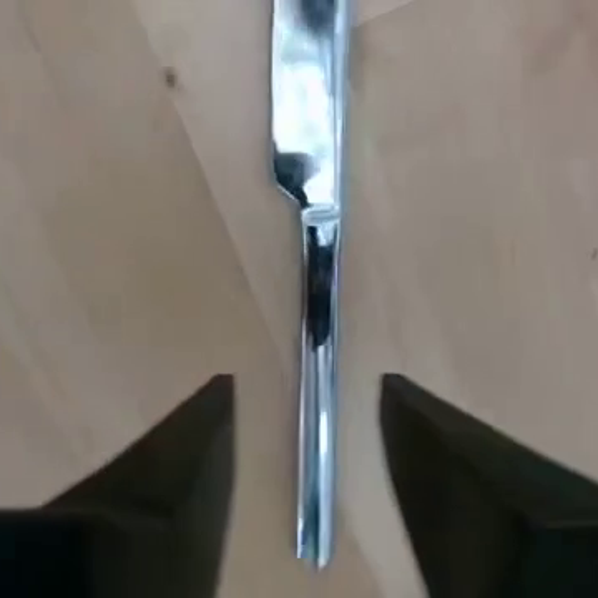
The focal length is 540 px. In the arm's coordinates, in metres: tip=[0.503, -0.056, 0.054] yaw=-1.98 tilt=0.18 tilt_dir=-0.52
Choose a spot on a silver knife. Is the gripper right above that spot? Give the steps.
Silver knife: pixel (308, 249)
Spot straight below the gripper: (287, 332)
Gap right in the image ≈ 0.006 m
Gap up in the image ≈ 0.024 m
Image right, in the arm's axes = (cos(yaw), sin(yaw)) = (cos(-1.98), sin(-1.98)) = (-0.398, -0.917)
Image up, in the arm's axes = (-sin(yaw), cos(yaw)) = (0.917, -0.398)
Move = gap right · image right + gap up · image up = 0.006 · (-0.398, -0.917) + 0.024 · (0.917, -0.398) = (0.020, -0.015) m
New position = tip + move = (0.503, -0.056) + (0.020, -0.015) = (0.523, -0.071) m
Length of the move = √(0.020² + (-0.015)²) = 0.025 m
Lined up (within 0.02 m)? 0.025 ≥ 0.02, so no
